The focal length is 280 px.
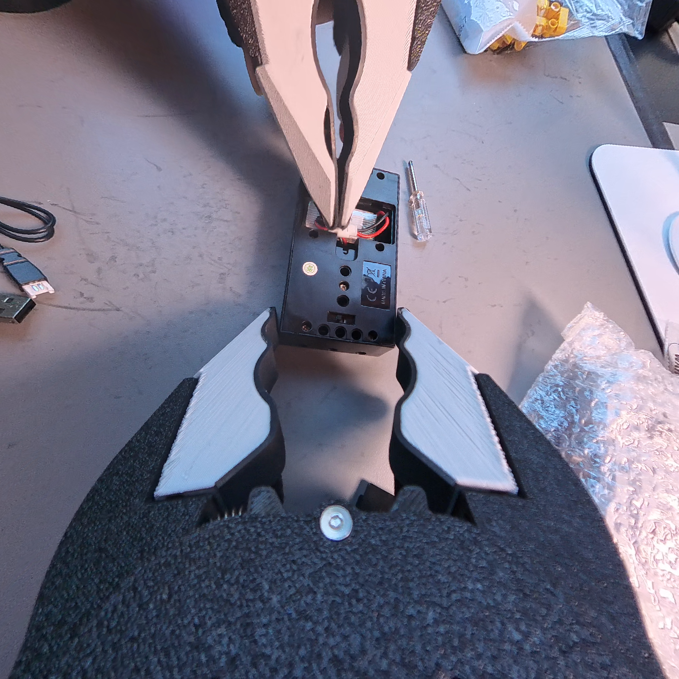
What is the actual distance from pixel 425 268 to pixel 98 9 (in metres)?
0.26

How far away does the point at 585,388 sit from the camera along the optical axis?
0.15m

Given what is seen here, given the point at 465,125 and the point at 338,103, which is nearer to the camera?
the point at 338,103

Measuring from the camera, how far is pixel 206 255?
15.4 centimetres

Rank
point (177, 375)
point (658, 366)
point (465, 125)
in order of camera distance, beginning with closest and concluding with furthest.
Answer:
point (177, 375) < point (658, 366) < point (465, 125)

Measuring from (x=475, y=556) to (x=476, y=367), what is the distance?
0.461ft

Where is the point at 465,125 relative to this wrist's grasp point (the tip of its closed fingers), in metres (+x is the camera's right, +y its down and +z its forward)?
(0.099, -0.153, 0.071)

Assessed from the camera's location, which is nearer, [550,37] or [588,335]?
[588,335]

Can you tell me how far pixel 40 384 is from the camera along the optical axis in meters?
0.12

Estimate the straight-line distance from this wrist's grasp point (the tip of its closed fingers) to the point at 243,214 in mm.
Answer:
81

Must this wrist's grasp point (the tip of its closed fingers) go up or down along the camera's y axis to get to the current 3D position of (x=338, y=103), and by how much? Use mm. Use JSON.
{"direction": "up", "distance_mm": 132}

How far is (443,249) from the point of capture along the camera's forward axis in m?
0.19

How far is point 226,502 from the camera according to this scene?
0.06 m

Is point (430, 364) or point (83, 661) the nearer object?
point (83, 661)

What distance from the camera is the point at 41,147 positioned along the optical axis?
148 millimetres

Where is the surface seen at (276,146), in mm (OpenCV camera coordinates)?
(-40, -122, 180)

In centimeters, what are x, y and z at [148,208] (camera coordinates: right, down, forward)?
(-10.3, -7.0, 15.3)

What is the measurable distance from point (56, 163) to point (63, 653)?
8.03 inches

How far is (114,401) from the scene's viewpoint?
128mm

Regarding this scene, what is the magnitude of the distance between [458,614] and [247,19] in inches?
6.43

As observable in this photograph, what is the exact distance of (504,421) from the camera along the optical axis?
0.251ft

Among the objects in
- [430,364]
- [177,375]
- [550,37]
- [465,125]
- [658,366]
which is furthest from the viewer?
[550,37]

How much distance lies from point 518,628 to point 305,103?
0.509 feet

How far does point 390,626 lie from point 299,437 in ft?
0.34

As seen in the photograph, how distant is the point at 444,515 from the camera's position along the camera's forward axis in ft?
0.22

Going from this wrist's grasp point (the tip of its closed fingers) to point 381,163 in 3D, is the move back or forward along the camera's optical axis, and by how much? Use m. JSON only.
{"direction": "forward", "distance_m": 0.043}

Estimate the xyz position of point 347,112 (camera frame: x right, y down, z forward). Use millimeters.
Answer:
(3, -94, 118)
